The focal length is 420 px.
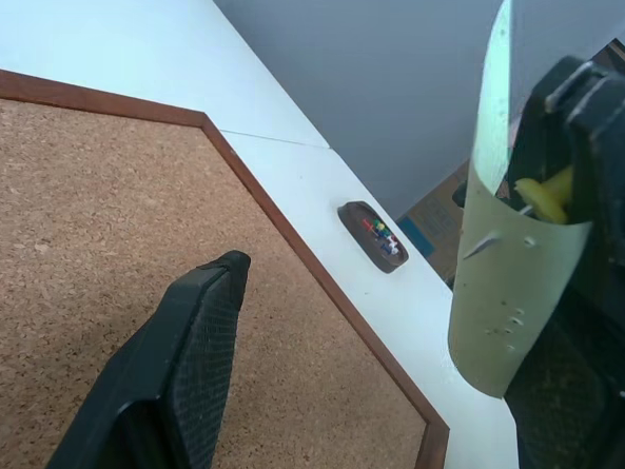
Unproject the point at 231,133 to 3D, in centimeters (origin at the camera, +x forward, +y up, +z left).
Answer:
(37.0, 9.0, 7.2)

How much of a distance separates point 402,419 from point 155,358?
0.224 m

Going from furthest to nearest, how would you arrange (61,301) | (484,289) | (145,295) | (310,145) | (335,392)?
(310,145) → (335,392) → (145,295) → (61,301) → (484,289)

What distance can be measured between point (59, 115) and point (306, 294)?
6.47 inches

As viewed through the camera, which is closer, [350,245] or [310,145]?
[350,245]

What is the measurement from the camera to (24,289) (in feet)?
0.442

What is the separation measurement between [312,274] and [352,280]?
7.7cm

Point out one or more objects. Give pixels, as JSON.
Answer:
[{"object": "yellow pushpin", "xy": [548, 193]}]

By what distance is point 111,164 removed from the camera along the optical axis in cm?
20.7

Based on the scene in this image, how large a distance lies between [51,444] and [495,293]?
4.74 inches

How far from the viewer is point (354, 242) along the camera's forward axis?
1.401ft

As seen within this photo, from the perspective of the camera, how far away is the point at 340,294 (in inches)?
11.56

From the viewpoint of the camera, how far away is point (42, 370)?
0.123 metres

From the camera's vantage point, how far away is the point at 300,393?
0.652ft

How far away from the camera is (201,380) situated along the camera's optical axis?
7.0cm

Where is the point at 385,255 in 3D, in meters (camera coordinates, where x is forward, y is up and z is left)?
(0.433, -0.022, -0.076)

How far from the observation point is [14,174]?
16.1cm

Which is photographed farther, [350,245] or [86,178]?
[350,245]
